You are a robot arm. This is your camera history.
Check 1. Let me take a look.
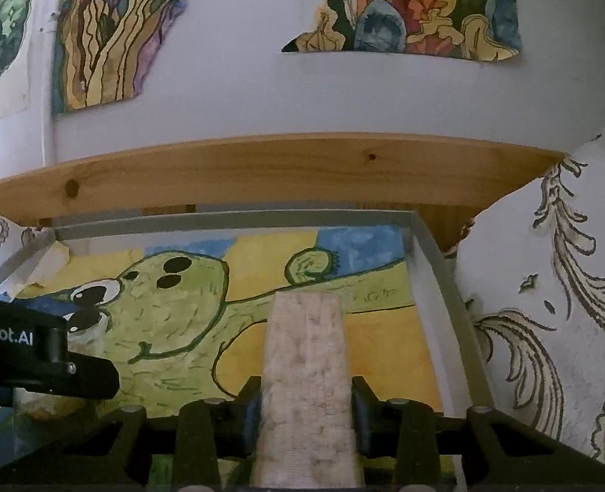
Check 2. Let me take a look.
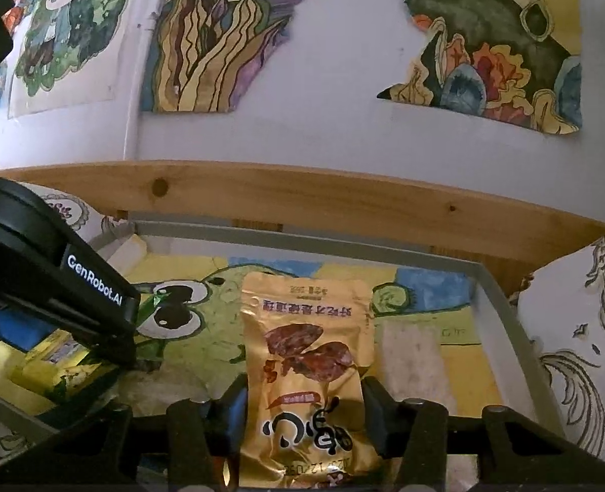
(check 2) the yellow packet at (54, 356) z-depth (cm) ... 16.8
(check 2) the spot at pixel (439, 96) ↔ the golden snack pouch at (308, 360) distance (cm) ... 34.2
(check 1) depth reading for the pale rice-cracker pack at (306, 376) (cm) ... 12.7
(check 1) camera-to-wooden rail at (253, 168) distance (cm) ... 30.4
